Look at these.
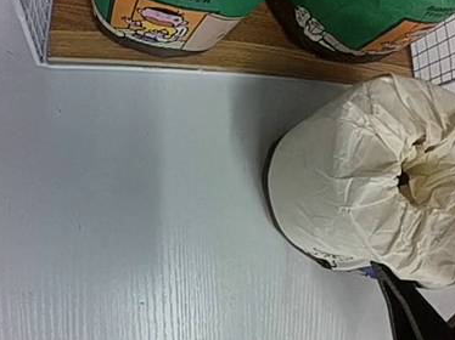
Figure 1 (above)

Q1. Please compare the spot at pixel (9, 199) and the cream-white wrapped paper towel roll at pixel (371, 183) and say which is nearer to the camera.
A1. cream-white wrapped paper towel roll at pixel (371, 183)

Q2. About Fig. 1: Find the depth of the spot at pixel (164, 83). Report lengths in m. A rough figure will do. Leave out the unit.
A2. 0.28

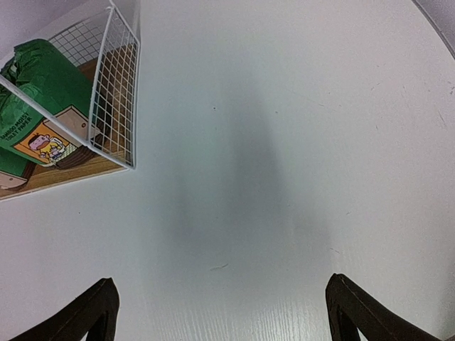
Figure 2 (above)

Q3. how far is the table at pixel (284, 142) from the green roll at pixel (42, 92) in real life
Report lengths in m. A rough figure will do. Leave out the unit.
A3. 0.23

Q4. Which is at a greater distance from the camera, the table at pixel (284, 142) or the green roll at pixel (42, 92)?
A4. table

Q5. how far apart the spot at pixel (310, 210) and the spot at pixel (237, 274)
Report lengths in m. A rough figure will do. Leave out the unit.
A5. 0.09

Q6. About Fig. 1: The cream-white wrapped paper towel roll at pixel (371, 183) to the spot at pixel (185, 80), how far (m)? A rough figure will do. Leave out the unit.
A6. 0.15

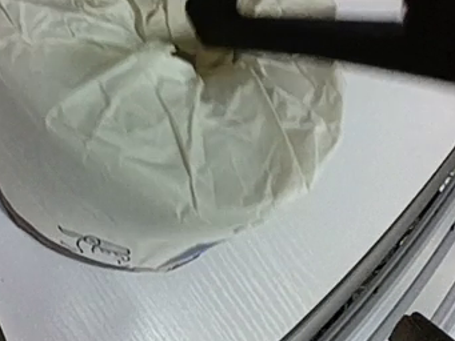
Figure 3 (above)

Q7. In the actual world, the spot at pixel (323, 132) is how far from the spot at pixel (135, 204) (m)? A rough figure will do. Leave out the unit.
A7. 0.06

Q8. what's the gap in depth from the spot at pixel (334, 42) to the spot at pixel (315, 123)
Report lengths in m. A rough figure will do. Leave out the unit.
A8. 0.03

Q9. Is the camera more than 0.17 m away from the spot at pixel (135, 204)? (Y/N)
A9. N

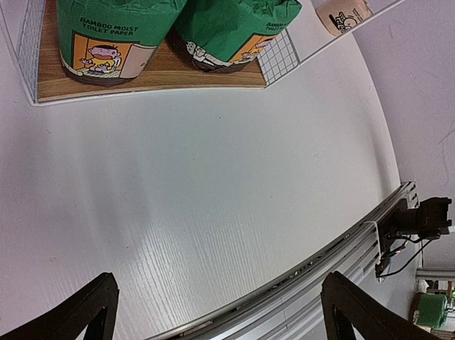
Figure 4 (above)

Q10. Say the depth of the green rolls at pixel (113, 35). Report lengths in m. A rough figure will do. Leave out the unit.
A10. 0.15

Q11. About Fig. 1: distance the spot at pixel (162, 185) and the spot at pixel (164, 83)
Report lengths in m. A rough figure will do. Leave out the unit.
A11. 0.07

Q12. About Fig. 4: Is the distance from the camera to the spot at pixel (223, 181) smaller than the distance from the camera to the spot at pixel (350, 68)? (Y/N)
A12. Y

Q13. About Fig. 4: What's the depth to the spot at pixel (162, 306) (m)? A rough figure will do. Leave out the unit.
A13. 0.22

